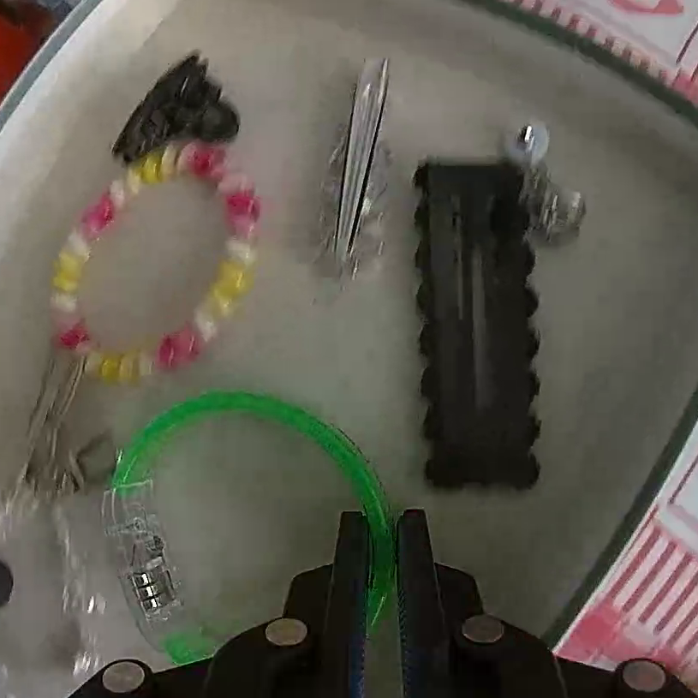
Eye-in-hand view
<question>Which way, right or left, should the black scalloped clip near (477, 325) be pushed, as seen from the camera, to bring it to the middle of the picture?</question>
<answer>left</answer>
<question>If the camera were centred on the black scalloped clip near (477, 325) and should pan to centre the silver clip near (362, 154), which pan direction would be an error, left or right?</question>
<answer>right</answer>
